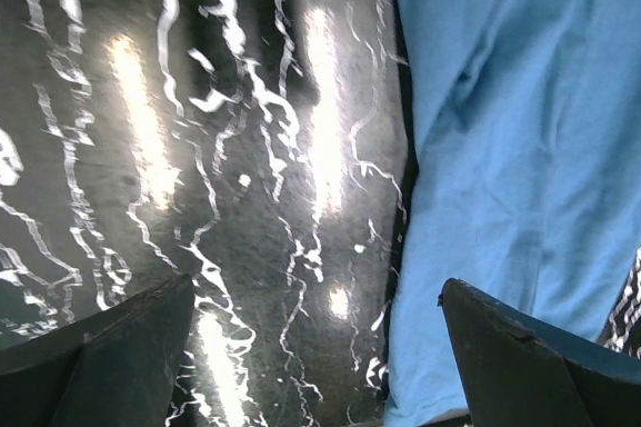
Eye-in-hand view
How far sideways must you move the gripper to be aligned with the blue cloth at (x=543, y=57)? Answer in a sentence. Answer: Taken left-right from the claw, the blue cloth is located 118 millimetres right.
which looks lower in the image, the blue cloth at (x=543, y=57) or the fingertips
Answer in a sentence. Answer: In the image, the fingertips appear lower than the blue cloth at (x=543, y=57).
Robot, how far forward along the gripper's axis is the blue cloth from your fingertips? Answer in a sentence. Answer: Counting only the direction the gripper points, the blue cloth is ahead of the jaw tips by 137 millimetres.
